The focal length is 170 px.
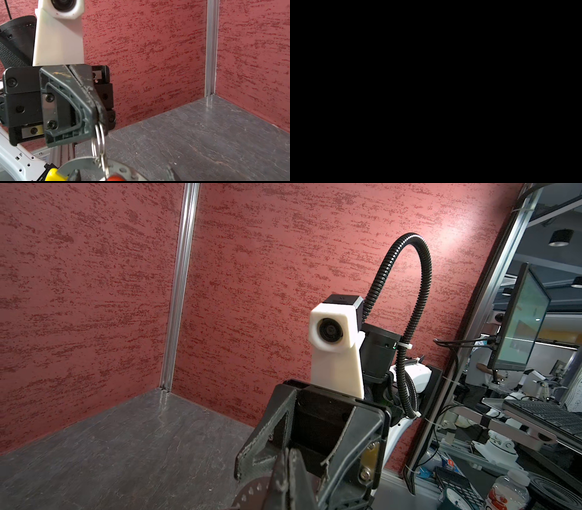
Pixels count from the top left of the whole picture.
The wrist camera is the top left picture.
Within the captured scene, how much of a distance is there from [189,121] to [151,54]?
12.24 inches

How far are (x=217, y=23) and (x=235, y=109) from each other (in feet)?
1.182

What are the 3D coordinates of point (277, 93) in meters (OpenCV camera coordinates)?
(0.454, 0.007, 0.662)

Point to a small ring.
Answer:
[99, 133]

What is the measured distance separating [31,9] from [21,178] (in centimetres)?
46.9

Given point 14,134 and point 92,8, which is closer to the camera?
point 14,134

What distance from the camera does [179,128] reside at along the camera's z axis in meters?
0.704

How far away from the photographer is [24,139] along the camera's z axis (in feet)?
0.461

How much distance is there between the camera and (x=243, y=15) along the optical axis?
2.236ft

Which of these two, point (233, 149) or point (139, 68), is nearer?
point (233, 149)

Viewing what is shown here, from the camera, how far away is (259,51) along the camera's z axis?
0.671m

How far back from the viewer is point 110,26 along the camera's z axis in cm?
61.7

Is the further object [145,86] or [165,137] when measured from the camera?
[145,86]

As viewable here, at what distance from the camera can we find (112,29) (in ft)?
2.045

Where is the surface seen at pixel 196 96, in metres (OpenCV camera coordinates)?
(0.260, 0.027, 0.937)

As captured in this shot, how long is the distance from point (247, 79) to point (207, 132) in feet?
0.890

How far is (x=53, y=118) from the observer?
13.2 cm

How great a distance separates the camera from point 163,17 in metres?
0.698
